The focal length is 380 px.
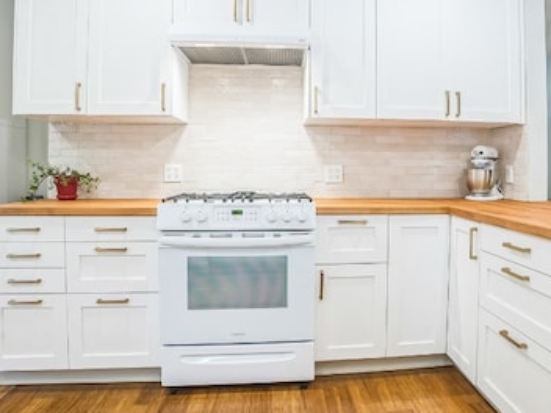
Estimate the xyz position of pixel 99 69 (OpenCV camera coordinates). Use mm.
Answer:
(-973, -793, 2181)

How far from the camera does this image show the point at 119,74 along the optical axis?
2179 mm

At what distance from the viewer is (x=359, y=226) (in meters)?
2.00

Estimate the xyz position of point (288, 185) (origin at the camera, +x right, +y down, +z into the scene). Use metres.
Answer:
(0.11, -0.16, 2.56)

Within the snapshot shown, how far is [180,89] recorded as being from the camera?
231 cm

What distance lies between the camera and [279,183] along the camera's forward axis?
101 inches

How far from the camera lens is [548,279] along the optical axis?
1258mm

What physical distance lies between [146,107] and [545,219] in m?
2.07

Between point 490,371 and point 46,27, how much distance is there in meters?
2.87

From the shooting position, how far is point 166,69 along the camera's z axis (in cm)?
216

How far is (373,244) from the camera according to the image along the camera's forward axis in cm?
201

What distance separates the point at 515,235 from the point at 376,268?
75 centimetres

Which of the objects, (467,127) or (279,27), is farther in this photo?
(467,127)

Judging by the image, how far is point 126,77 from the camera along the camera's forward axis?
218cm

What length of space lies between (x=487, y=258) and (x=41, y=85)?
251cm

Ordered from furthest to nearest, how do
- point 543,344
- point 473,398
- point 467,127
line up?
1. point 467,127
2. point 473,398
3. point 543,344

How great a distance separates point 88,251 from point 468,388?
204cm

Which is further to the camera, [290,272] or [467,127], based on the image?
[467,127]

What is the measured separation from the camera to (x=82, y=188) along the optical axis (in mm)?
2599

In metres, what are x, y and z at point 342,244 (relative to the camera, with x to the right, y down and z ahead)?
(0.37, 0.19, 2.02)

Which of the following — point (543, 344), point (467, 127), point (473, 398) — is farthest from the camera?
point (467, 127)

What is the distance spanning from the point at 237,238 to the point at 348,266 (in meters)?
0.61

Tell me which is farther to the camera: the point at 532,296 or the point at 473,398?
the point at 473,398
